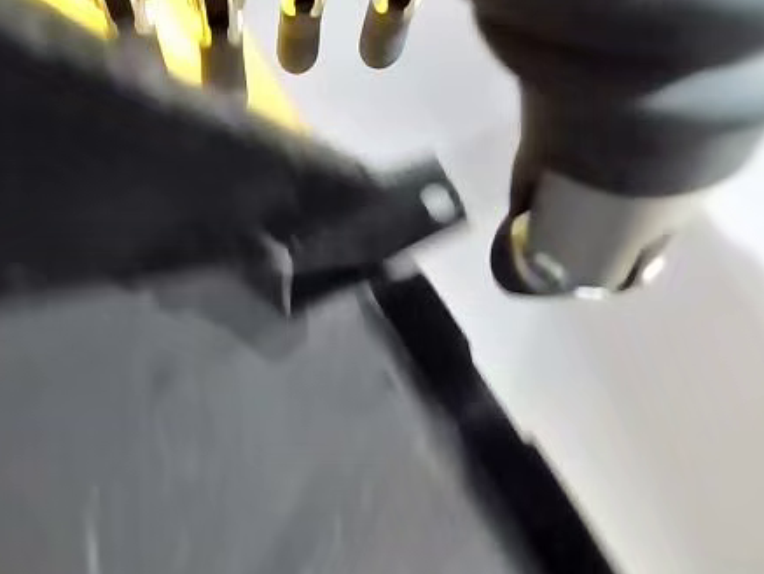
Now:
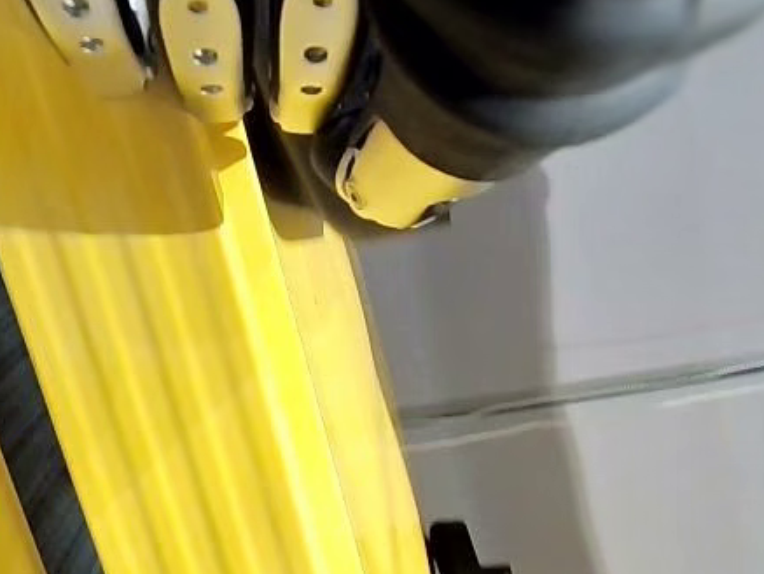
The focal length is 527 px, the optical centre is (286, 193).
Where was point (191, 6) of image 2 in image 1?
moved
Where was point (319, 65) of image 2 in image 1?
moved
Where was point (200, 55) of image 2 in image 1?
moved
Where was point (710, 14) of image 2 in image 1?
moved
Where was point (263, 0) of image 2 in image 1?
moved
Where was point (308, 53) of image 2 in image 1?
moved
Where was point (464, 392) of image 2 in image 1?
out of view
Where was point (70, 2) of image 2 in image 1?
moved
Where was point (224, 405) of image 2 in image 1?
out of view
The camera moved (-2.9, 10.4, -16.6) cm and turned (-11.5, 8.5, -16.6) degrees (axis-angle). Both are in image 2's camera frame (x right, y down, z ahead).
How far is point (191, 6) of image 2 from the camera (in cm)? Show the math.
Match in image 1: it moved, so can't triangulate
Depth by eye ≈ 8.7 cm
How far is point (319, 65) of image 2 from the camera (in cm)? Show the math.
Match in image 1: it moved, so can't triangulate
Depth by eye ≈ 9.4 cm
